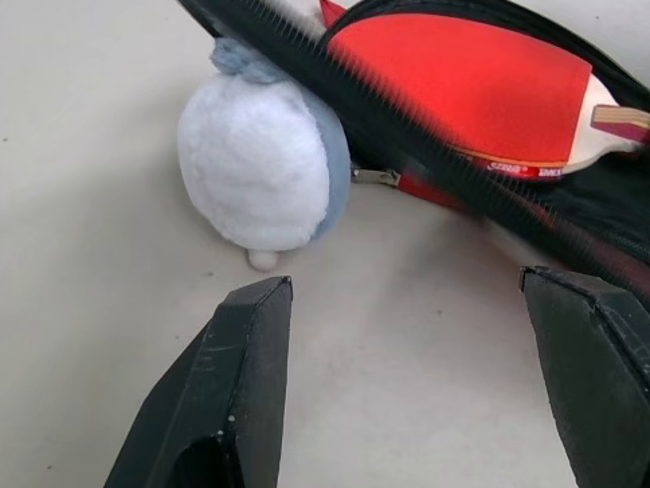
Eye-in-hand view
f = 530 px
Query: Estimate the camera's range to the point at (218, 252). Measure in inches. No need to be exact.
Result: Roughly 9 inches.
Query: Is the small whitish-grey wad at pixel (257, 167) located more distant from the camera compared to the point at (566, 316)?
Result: Yes
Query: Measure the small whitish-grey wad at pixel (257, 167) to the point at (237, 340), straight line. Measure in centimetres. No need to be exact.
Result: Around 13 centimetres.
